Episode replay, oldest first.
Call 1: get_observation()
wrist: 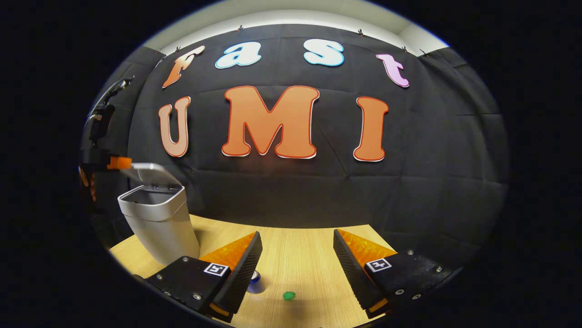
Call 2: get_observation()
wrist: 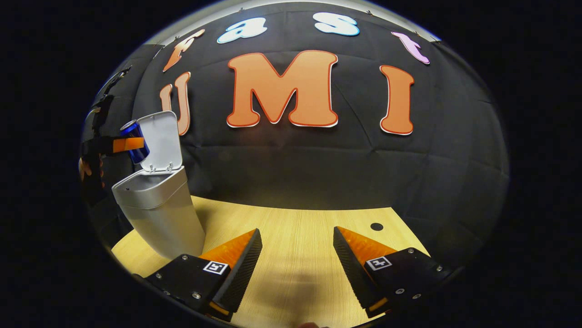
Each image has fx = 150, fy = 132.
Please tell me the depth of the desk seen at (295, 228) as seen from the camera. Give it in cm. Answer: 45.9
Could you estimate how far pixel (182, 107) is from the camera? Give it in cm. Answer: 39.6
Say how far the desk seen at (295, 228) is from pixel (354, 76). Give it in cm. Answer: 59.9
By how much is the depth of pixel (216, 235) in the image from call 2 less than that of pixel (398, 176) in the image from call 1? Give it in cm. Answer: 13.7
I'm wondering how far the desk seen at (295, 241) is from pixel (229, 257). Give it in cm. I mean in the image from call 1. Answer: 49.1
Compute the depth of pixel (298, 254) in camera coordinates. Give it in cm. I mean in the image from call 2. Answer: 34.4
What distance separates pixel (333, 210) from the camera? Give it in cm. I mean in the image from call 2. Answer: 54.8
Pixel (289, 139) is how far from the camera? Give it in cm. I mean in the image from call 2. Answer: 44.0
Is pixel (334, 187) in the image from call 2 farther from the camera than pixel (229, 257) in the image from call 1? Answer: yes
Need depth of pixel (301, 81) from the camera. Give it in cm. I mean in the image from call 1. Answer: 46.5
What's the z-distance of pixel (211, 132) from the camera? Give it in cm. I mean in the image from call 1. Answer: 49.2
